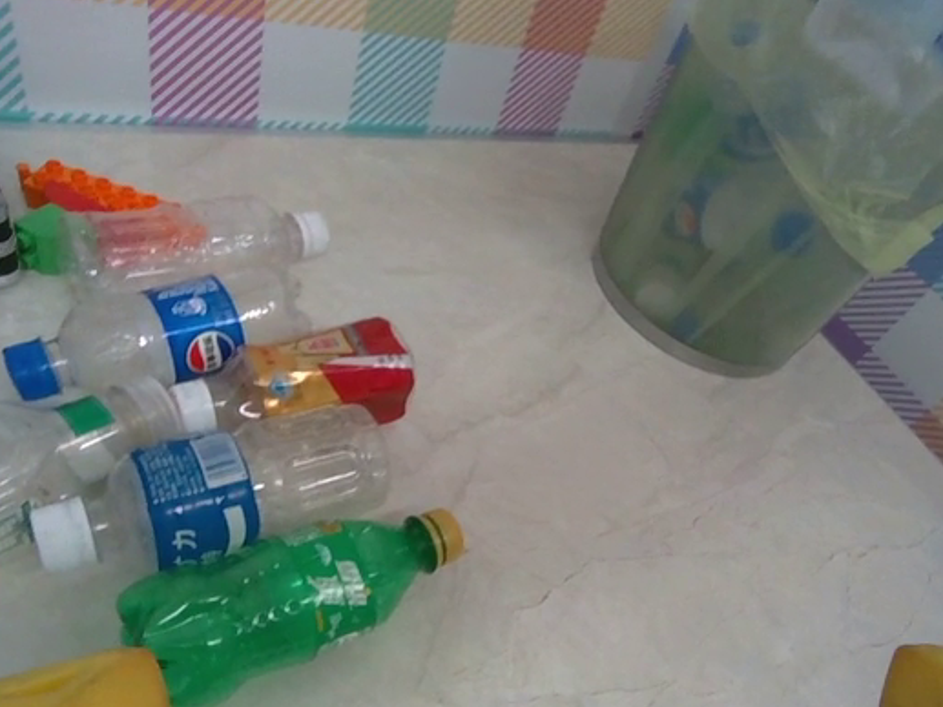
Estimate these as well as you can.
<question>If something struck the blue label at pixel [196, 480] on its left as seen in the photo, would the blue label at pixel [196, 480] move toward the edge or the middle of the frame?</question>
<answer>the middle</answer>
<question>If the green bottle at pixel [241, 616] were removed, would the number of items to the left of the gripper, from the camera's view, go down?</question>
<answer>yes</answer>
<question>If the gripper slid straight sideways into the green bottle at pixel [241, 616], which side of the green bottle at pixel [241, 616], as the camera sees it, would not take the hit, left or right?</question>
<answer>left</answer>
<question>If this image were a map with north pointing down, which of the blue label at pixel [196, 480] or the green bottle at pixel [241, 616] would lie further north?</question>
<answer>the green bottle</answer>
